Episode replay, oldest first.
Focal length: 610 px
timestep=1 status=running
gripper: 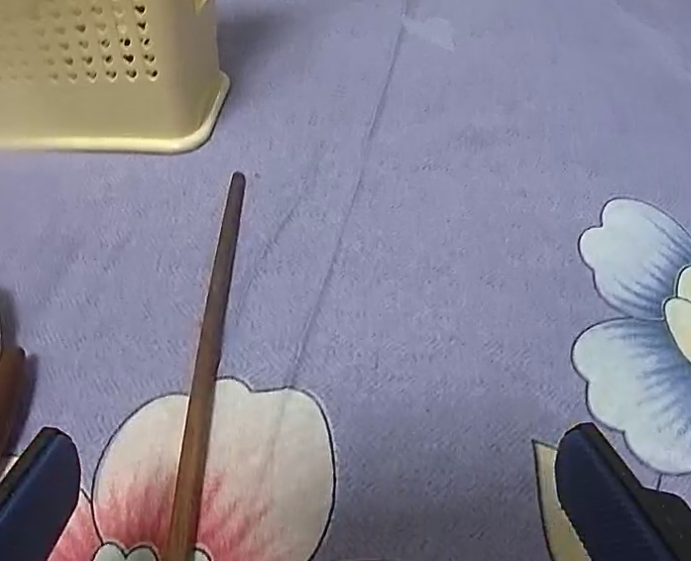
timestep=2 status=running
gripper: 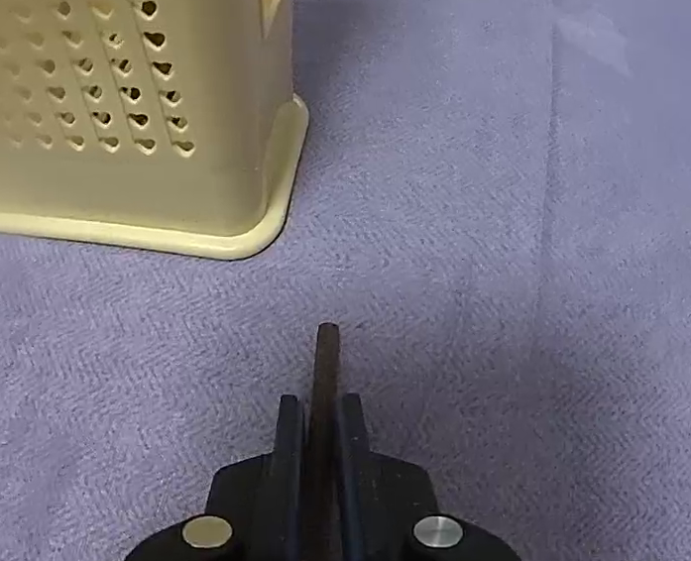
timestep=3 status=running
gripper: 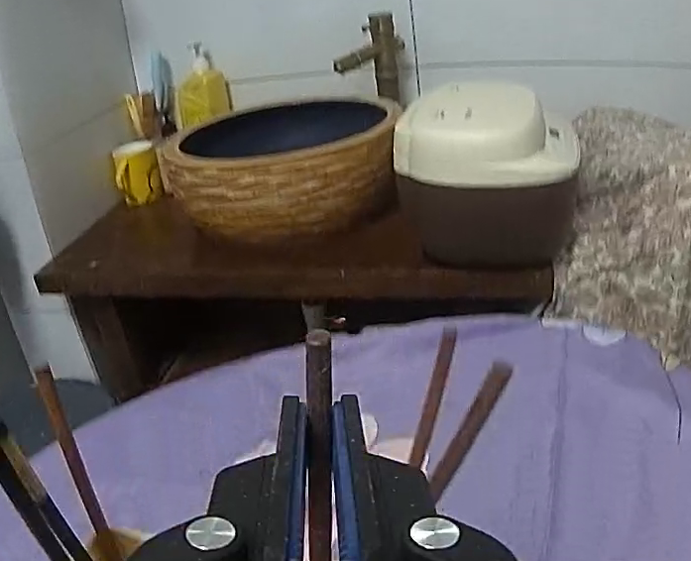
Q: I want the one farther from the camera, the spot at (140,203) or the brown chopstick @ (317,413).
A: spot at (140,203)
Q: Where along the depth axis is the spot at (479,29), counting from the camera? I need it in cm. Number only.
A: 103.6
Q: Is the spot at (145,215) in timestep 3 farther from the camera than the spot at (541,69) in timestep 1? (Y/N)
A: Y
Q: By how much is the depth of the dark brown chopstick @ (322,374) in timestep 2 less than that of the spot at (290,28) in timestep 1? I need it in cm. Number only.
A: 17.8
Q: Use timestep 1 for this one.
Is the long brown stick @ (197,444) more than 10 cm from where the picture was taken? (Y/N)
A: Y
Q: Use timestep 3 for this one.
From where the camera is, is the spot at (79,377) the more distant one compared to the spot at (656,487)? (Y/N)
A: Y
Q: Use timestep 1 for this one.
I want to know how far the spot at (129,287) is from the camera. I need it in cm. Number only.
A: 19.8
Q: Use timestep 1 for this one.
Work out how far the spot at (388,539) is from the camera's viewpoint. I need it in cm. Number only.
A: 14.8
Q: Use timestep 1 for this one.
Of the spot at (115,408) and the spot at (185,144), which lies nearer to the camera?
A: spot at (115,408)
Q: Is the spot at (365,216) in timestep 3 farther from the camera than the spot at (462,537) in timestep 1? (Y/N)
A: Y
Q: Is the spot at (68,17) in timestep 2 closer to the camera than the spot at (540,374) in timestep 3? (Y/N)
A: Y
